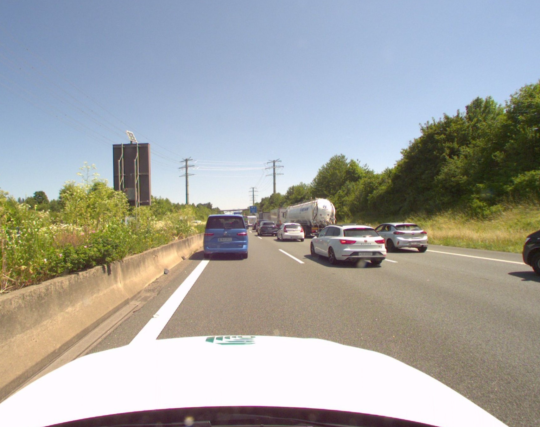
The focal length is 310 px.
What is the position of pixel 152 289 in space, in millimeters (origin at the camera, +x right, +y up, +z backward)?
(-2813, -1769, -6913)

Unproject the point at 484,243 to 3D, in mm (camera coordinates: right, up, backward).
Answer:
(11325, -1616, -18385)

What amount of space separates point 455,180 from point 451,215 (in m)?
4.53

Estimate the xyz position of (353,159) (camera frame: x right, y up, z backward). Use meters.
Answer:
(16.69, 11.00, -66.82)

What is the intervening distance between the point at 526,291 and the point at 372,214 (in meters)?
43.2

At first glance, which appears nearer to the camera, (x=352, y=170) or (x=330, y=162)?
(x=352, y=170)

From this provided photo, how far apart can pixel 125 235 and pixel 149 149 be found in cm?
475

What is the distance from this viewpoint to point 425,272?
32.0ft

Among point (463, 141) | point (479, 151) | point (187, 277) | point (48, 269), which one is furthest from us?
point (463, 141)

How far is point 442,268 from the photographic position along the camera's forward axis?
1048cm

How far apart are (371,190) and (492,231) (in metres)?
30.2

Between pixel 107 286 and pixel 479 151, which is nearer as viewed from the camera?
pixel 107 286

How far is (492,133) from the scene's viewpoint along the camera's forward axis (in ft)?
99.6

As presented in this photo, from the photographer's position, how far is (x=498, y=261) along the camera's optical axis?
40.8 feet

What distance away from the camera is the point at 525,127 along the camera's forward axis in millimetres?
27275

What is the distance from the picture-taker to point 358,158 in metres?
69.8

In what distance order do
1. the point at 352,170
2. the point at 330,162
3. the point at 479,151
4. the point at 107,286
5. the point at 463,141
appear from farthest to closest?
the point at 330,162
the point at 352,170
the point at 463,141
the point at 479,151
the point at 107,286

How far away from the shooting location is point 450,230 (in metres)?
26.6

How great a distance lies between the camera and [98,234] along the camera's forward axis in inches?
212

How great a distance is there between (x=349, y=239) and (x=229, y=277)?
14.7 ft

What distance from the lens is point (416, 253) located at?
50.4 ft

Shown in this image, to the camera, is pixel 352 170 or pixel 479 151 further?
pixel 352 170

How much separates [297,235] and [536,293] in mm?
17914
